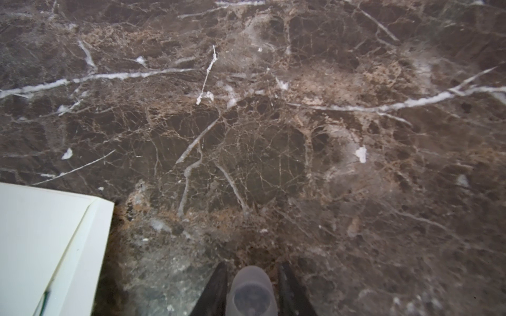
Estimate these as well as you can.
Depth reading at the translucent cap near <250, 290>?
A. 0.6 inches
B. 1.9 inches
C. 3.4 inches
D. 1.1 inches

C

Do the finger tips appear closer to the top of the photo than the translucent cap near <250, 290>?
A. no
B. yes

B

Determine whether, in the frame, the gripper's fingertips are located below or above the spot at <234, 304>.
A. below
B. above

B

